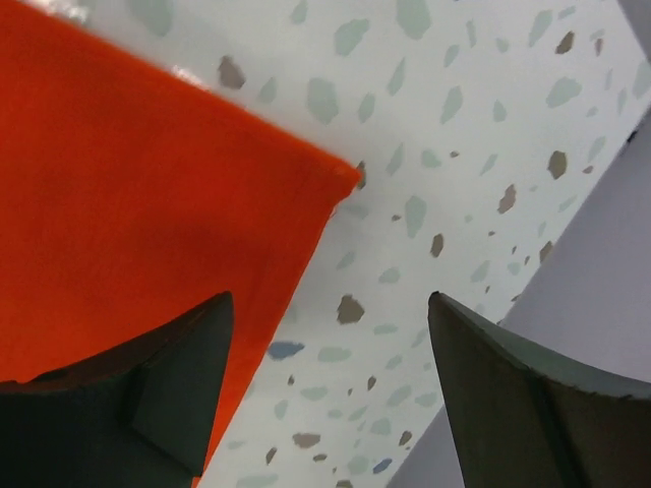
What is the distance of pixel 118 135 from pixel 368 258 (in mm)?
119

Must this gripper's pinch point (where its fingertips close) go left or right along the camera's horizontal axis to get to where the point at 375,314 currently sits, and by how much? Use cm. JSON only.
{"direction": "right", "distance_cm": 2.4}

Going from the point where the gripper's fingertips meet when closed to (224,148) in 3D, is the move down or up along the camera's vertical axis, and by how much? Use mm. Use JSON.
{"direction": "up", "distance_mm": 55}

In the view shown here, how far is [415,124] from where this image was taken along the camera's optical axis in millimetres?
178

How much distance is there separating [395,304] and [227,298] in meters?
0.111

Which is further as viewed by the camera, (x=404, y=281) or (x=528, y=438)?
(x=404, y=281)

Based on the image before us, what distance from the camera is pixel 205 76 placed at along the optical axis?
134mm

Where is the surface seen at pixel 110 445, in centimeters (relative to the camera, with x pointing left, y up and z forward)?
(3.8, -3.3, 6.7)

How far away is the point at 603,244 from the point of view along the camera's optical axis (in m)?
0.290

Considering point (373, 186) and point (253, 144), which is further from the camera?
point (373, 186)

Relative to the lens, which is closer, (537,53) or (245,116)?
(245,116)

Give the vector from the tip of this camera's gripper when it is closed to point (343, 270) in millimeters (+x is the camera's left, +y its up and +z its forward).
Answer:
(-6, 8, 45)

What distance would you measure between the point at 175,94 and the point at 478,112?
0.135m

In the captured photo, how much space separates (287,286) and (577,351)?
22.3cm

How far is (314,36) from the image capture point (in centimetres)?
14.3

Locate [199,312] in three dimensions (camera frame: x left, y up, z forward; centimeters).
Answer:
(3.9, -1.8, 11.7)

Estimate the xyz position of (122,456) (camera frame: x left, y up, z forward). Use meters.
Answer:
(0.038, -0.037, 0.071)

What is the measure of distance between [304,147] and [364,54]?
43 millimetres

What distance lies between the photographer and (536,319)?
0.307 metres

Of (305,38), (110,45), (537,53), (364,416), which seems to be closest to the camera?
(110,45)

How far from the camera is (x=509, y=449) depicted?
0.266ft

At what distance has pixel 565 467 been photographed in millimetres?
64

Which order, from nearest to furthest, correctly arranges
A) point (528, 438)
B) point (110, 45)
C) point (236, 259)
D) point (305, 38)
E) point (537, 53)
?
point (528, 438), point (110, 45), point (305, 38), point (236, 259), point (537, 53)

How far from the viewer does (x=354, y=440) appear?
256mm

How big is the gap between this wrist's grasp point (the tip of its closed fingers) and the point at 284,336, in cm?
5.8

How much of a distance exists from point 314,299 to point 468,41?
5.30 inches

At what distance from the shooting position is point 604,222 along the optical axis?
0.294 meters
